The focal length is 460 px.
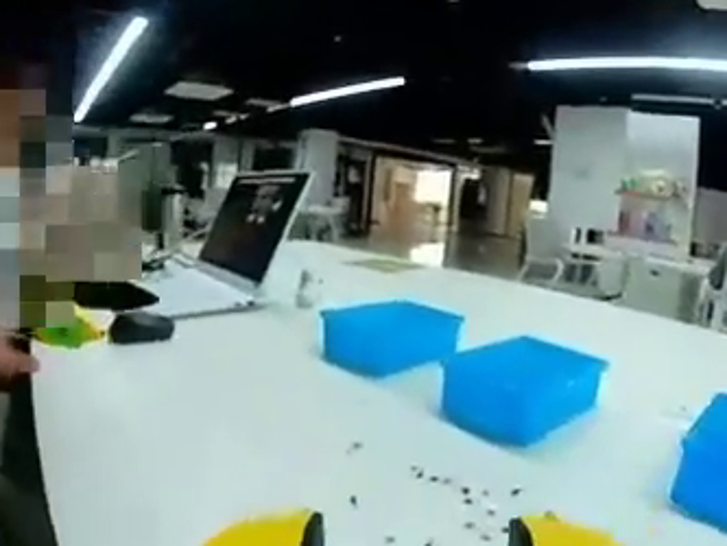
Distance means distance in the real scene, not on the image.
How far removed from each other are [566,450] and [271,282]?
776 mm

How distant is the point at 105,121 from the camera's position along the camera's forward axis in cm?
473.3

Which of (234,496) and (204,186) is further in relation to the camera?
(204,186)

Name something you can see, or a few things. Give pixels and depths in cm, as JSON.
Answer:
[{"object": "bins", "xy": [391, 337], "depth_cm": 52.3}, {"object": "resistors", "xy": [433, 479], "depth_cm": 31.9}, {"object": "laptop", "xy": [254, 232], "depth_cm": 87.4}]

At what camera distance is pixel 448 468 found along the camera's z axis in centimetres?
33.8

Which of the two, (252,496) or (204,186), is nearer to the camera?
(252,496)

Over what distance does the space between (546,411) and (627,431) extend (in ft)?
0.354

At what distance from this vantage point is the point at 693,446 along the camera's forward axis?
26.3 centimetres

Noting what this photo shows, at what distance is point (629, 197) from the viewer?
3.630 meters

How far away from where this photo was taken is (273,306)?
2.649 ft

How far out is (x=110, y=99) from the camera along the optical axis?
4663 mm

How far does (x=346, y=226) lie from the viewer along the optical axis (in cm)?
491.9

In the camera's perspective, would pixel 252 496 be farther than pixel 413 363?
No

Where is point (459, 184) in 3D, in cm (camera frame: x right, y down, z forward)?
(100.7, -94.9, 477.6)

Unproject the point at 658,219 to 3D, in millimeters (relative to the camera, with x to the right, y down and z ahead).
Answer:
(2539, -506, 3410)

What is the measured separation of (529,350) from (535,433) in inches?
6.11

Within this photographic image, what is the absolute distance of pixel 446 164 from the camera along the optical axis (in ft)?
15.648

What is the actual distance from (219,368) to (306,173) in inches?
16.50
